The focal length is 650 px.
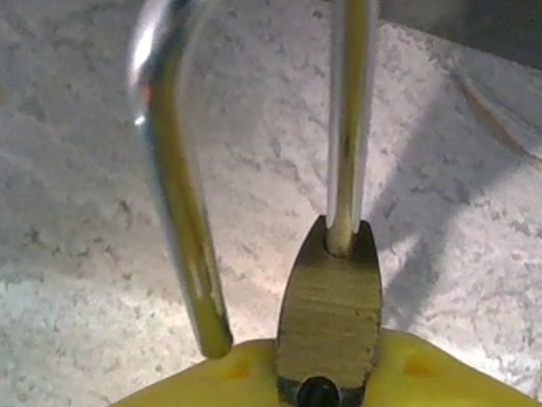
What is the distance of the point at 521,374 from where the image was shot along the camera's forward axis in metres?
0.126

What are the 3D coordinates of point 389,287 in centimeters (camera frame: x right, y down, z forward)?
(2.1, 1.5, 11.6)

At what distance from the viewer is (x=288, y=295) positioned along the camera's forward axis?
0.083 metres

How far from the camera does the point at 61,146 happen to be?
0.100 metres

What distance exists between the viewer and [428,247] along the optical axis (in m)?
0.117

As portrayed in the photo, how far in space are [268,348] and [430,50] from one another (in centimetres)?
5.7

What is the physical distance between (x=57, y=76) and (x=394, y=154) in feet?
0.185

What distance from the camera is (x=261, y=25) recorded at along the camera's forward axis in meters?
0.103

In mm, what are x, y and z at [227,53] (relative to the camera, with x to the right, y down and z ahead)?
(-7, -24, 102)

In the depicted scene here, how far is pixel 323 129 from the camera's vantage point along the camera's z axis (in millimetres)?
108

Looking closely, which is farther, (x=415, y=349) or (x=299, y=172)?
(x=299, y=172)

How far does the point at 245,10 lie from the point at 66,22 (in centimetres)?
2.7

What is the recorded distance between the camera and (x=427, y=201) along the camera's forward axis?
11.5 centimetres

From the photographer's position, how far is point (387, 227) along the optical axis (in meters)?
0.114

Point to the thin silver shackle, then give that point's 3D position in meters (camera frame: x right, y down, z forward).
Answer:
(167, 118), at (-0.009, -0.007, 0.054)

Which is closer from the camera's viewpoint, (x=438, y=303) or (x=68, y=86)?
(x=68, y=86)
